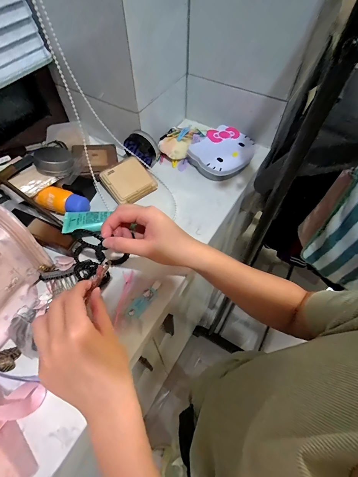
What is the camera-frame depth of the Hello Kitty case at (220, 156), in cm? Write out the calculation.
Edge pixels: (198, 172), (243, 134)
Actual span across the line of sight ≈ 11.1 cm
Apparent span = √((243 - 198)² + (172 - 134)²) = 59 px
Focal length ≈ 250 px
Distance from the camera = focal length × actual span / apparent span = 250 × 11.1 / 59 = 47.0 cm
